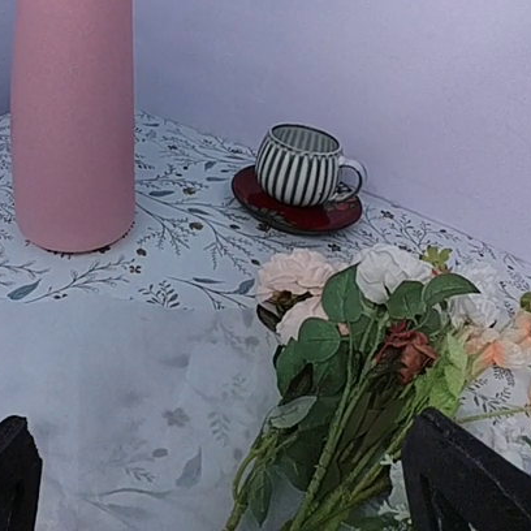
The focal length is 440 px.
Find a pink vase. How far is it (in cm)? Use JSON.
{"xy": [73, 82], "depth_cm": 31.7}
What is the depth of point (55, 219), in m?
0.374
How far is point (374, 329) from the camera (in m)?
0.304
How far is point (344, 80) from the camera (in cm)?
54.3
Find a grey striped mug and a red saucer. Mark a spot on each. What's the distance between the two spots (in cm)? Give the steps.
Grey striped mug: at (298, 167), depth ≈ 47.0 cm
Red saucer: at (331, 217), depth ≈ 48.6 cm
Difference across the image ≈ 6.8 cm
Depth difference = 48.6 - 47.0 = 1.6 cm
Straight-line distance = sqrt(difference across the image^2 + depth difference^2) = sqrt(6.8^2 + 1.6^2) = 7.0 cm
